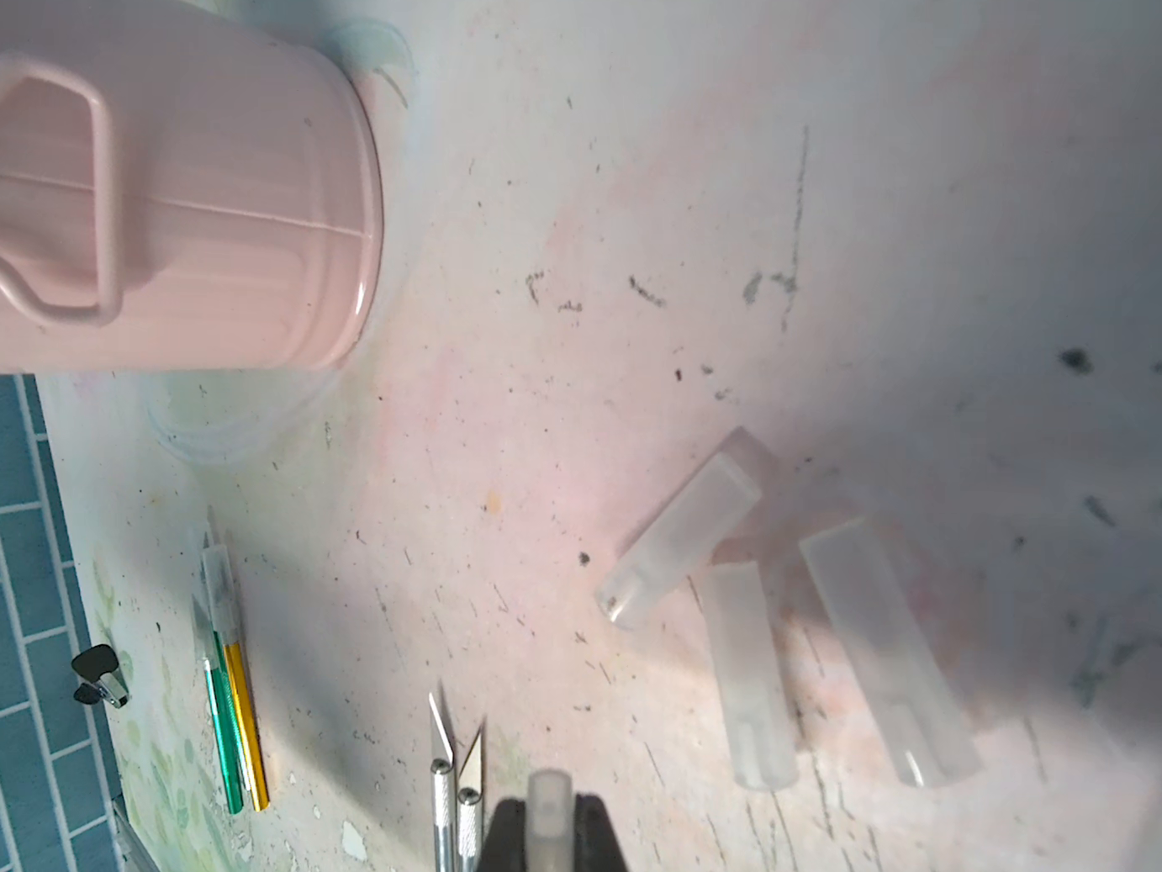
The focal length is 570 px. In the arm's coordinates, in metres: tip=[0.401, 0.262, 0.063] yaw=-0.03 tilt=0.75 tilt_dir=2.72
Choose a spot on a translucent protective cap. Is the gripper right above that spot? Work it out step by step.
Translucent protective cap: at (549, 815)
Spot straight below the gripper: (680, 698)
Error right in the picture ≈ 0.006 m (measured in the arm's xy plane; from this camera angle, the point appears left of the landing spot)
Error up in the picture ≈ 0.007 m (measured in the arm's xy plane; from this camera angle, the point appears below the landing spot)
Picture right, in the arm's axes = (cos(yaw), sin(yaw)) = (cos(-0.03), sin(-0.03)) = (1.000, -0.030)
Picture up, in the arm's axes = (-sin(yaw), cos(yaw)) = (0.030, 1.000)
Move = error right × picture right + error up × picture up = 0.006 × (1.000, -0.030) + 0.007 × (0.030, 1.000) = (0.006, 0.007) m
Goal = tip + move = (0.401, 0.262) + (0.006, 0.007) = (0.407, 0.269) m
Distance to move = √(0.006² + 0.007²) = 0.009 m
Lined up (within 0.02 m)? 0.009 < 0.02, so yes
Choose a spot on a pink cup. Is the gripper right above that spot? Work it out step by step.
Pink cup: at (72, 192)
Spot straight below the gripper: (680, 698)
Error right in the picture ≈ -0.095 m
Error up in the picture ≈ 0.101 m
Picture right, in the arm's axes = (cos(yaw), sin(yaw)) = (cos(-0.03), sin(-0.03)) = (1.000, -0.030)
Picture up, in the arm's axes = (-sin(yaw), cos(yaw)) = (0.030, 1.000)
Move = error right × picture right + error up × picture up = -0.095 × (1.000, -0.030) + 0.101 × (0.030, 1.000) = (-0.092, 0.104) m
Goal = tip + move = (0.401, 0.262) + (-0.092, 0.104) = (0.309, 0.366) m
Distance to move = √((-0.092)² + 0.104²) = 0.139 m
Lined up (within 0.02 m)? 0.139 ≥ 0.02, so no
